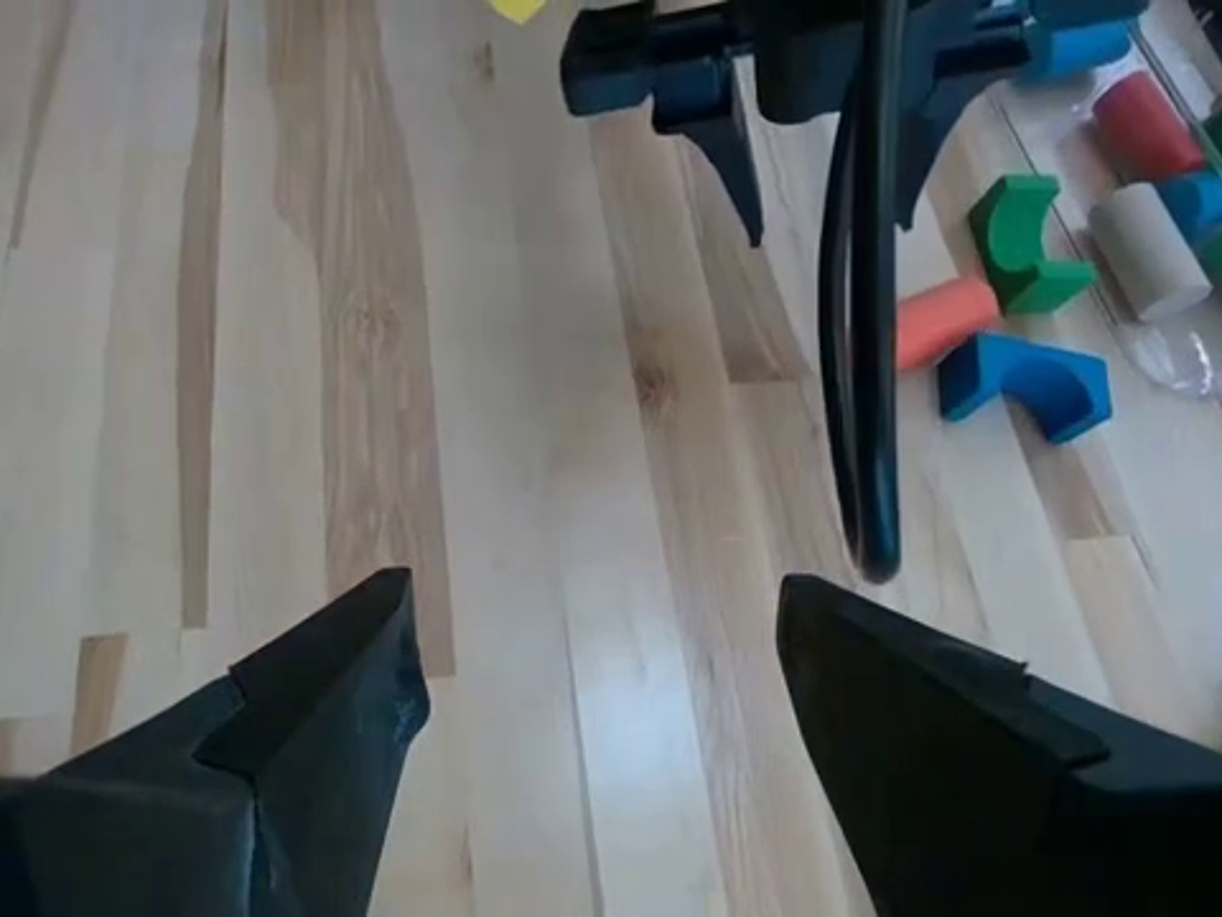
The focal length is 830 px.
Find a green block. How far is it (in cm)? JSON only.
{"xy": [1034, 281], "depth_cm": 38.3}
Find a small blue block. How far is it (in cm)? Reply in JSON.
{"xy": [1057, 380], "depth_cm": 36.2}
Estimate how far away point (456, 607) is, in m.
0.315
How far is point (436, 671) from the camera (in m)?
0.305
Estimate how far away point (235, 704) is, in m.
0.069
